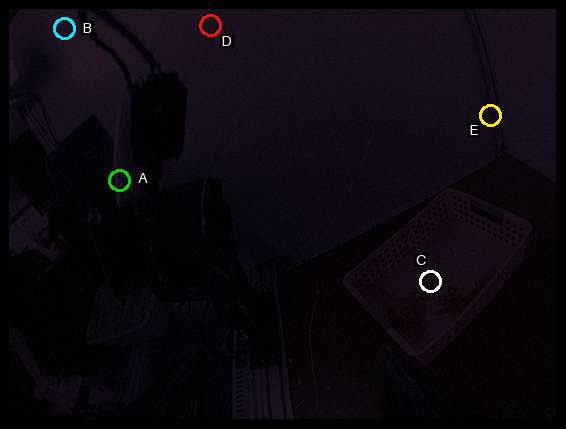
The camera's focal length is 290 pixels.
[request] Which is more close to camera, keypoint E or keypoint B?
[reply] Keypoint B.
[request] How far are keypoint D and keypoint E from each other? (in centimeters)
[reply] 72.1 centimetres.
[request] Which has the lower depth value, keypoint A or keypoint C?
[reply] Keypoint A.
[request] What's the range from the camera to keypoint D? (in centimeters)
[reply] 47.1 centimetres.
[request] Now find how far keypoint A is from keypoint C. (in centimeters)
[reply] 51.2 centimetres.
